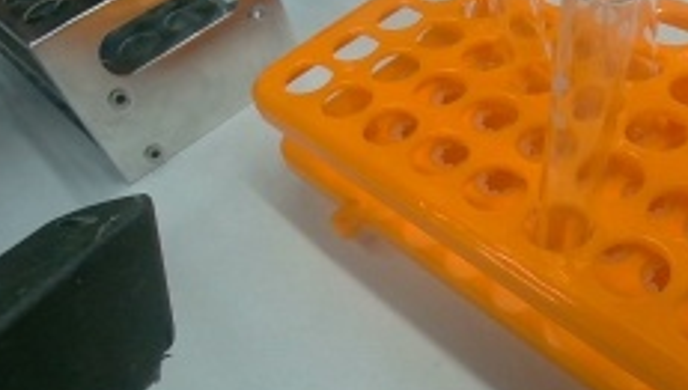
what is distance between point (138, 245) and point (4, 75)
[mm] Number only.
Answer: 360
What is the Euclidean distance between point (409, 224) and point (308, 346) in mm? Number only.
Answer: 54
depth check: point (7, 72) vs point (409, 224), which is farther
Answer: point (7, 72)
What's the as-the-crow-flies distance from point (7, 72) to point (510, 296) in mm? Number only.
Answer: 337
